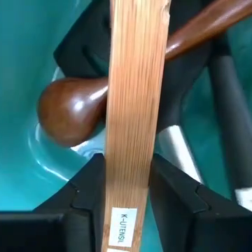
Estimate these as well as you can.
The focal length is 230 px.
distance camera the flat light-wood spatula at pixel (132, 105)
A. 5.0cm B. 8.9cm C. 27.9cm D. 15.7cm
B.
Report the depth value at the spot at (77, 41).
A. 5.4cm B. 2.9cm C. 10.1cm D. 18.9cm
D.
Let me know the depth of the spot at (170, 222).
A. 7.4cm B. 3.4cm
A.
